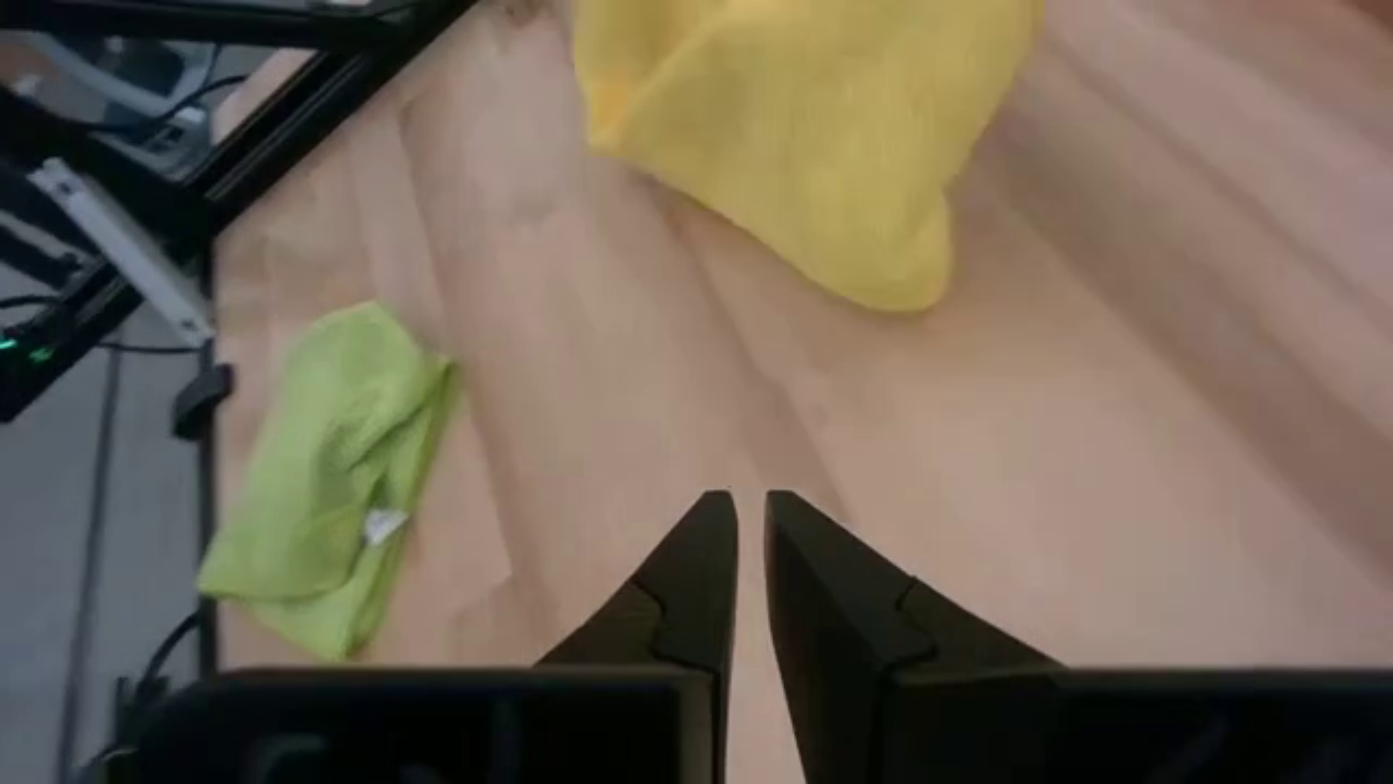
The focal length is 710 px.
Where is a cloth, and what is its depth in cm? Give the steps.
Pixel: (301, 558)
Edge pixels: (276, 628), (402, 329)
Apparent span = √((402 − 276)² + (628 − 329)²) = 324 px
Actual span ≈ 16.3 cm
Depth = focal length × actual span / apparent span = 710 × 16.3 / 324 = 35.7 cm
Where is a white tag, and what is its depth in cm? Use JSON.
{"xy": [384, 519], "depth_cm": 33.9}
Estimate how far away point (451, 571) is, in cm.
32.5
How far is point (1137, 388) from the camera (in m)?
0.222
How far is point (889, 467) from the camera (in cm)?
24.9
